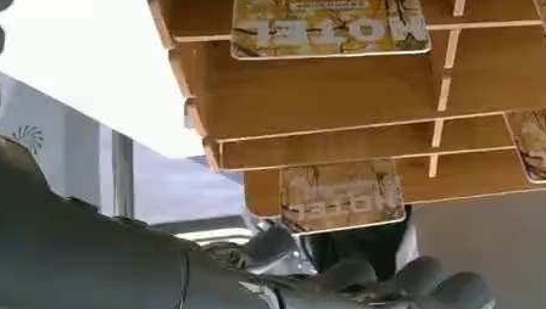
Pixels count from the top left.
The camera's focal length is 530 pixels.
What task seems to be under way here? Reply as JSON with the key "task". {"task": "handling cards at a wooden slotted rack with a robotic hand"}
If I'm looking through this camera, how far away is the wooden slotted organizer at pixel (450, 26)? 174 millimeters
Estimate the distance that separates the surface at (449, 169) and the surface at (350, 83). 76 millimeters
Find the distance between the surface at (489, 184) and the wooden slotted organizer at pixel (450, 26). 113 millimeters
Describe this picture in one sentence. A dark robotic hand is near a wooden slotted rack holding several patterned cards, some of them printed with the word MOTEL, which appears upside down.
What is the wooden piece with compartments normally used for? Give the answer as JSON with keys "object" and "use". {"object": "wooden slotted rack", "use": "holding and sorting flat items such as cards"}
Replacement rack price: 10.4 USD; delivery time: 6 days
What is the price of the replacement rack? 10.4 USD
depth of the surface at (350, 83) 230 millimeters
